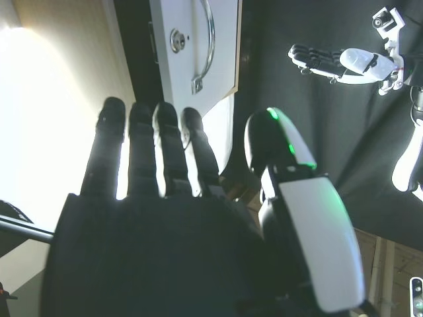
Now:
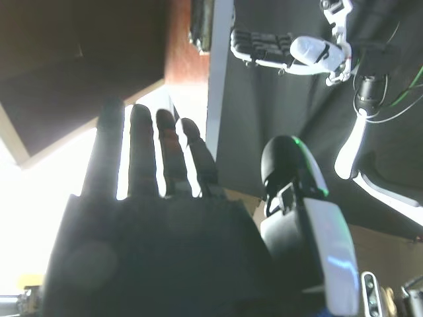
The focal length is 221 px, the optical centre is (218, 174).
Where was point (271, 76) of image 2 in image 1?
[328, 88]
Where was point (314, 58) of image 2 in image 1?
[363, 67]
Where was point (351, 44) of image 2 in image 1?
[403, 57]
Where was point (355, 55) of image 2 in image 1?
[408, 66]
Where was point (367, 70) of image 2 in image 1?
[421, 81]
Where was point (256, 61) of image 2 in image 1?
[311, 69]
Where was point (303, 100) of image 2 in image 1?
[360, 111]
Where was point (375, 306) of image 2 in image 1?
[420, 308]
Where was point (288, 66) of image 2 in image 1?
[340, 76]
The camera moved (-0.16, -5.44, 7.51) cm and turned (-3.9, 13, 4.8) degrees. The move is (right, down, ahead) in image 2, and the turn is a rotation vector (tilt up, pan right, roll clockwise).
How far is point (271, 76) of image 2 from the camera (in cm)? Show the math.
Match in image 1: (328, 88)
Lens distortion: small
With the camera's turn undone = (328, 88) rotated by (3.9, -13, -4.8) degrees = (266, 71)
Parallax in x = 266 - 271 = -5 px, too small to triangulate
Depth ~ 84.2 cm
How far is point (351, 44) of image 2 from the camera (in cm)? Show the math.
Match in image 1: (403, 57)
Lens distortion: too large to triangulate
Depth ~ 41.5 cm
